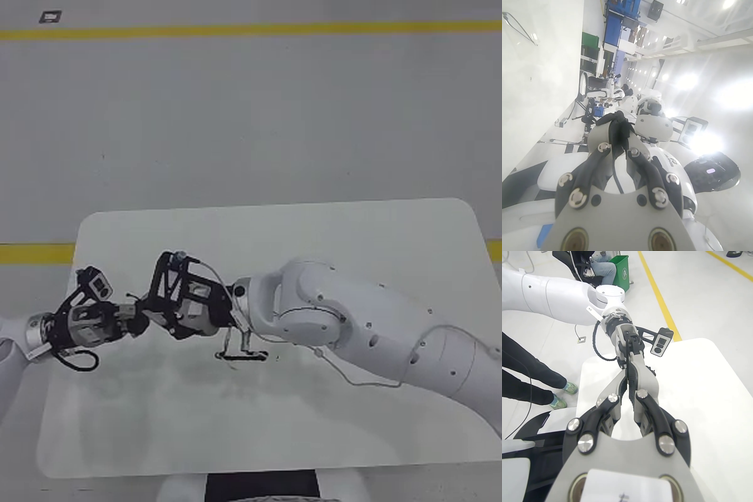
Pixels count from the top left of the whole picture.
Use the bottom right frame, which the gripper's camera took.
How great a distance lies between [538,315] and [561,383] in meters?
1.945

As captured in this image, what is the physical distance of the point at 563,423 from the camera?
0.708m

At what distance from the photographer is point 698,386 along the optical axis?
0.389 metres

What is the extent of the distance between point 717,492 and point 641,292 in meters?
2.458

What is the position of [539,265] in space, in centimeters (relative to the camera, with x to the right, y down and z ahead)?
(-250.8, -317.4, 275.9)

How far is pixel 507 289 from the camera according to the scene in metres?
0.222

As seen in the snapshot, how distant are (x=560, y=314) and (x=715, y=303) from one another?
7.040 ft

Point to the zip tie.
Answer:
[628,363]

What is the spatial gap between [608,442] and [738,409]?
1.503 feet

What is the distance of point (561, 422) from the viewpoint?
2.338 ft

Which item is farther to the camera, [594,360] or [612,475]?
[594,360]

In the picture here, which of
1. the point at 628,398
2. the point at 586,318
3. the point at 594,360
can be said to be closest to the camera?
the point at 586,318

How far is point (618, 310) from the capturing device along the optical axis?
229 mm

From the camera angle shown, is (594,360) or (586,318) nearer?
(586,318)

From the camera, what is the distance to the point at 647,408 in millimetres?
80

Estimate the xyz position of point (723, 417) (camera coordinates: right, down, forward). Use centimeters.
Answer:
(29.7, 12.5, 33.9)

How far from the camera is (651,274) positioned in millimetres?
2073

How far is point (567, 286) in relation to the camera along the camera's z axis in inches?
8.70
